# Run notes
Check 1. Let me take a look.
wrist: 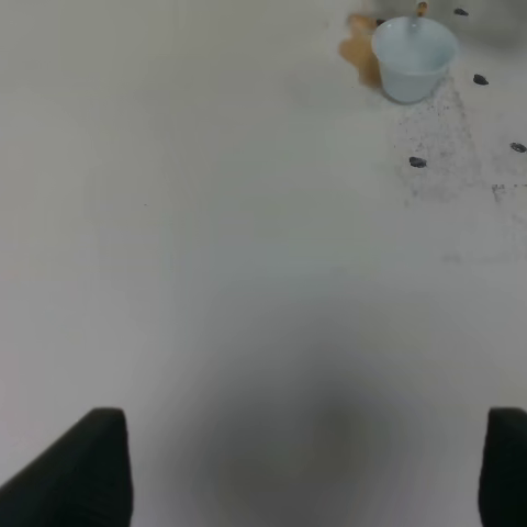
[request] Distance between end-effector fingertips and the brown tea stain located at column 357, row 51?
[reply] The brown tea stain located at column 357, row 51 is 43.2 centimetres away.
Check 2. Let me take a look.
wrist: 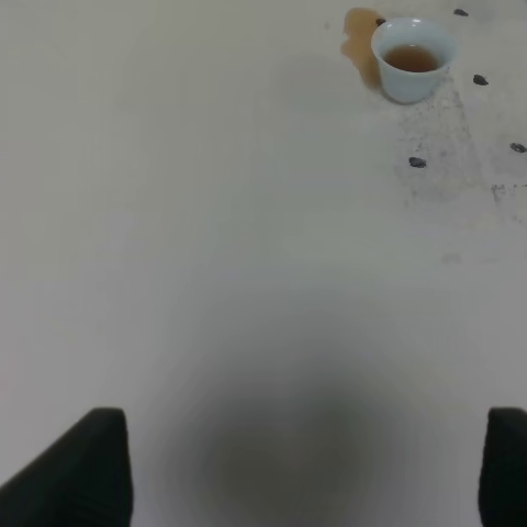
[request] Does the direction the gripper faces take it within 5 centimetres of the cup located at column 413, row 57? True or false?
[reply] false
